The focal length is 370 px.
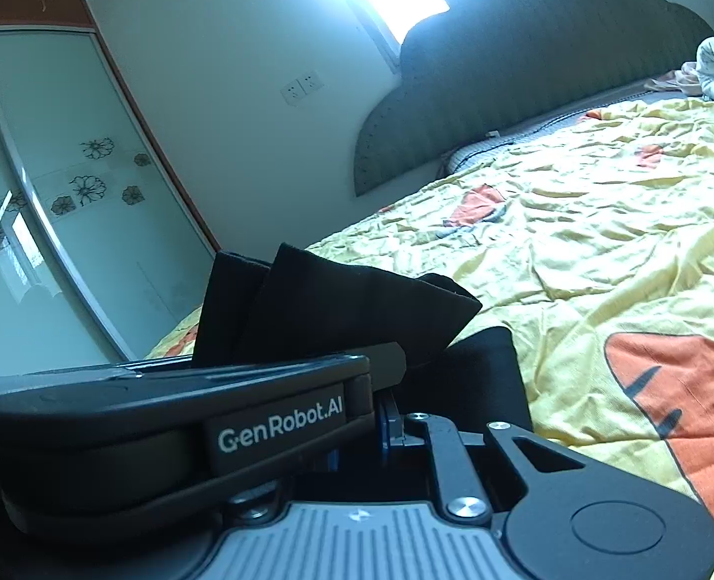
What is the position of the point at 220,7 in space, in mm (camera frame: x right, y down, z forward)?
(-631, -1327, 1277)

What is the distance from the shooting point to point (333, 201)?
1600mm

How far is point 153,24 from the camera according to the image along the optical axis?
131.9cm

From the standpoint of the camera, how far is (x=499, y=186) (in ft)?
1.75

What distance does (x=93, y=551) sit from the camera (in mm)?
36

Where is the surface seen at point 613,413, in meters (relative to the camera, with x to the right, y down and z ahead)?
(0.115, 0.054, 0.131)

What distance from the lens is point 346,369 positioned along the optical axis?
90 millimetres

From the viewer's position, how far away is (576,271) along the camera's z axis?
24.3 cm

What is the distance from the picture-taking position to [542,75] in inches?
46.19

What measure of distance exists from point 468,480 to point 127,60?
220.4cm

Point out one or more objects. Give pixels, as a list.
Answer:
- pants (323, 302)

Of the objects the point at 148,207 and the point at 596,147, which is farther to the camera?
the point at 148,207

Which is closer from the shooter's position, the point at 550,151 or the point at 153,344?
the point at 550,151

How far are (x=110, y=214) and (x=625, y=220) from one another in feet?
5.10

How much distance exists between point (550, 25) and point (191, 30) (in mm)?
1582

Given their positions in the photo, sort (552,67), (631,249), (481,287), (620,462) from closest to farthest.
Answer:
1. (620,462)
2. (631,249)
3. (481,287)
4. (552,67)

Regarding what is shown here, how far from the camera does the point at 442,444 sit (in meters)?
0.08

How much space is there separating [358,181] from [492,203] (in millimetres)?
1104
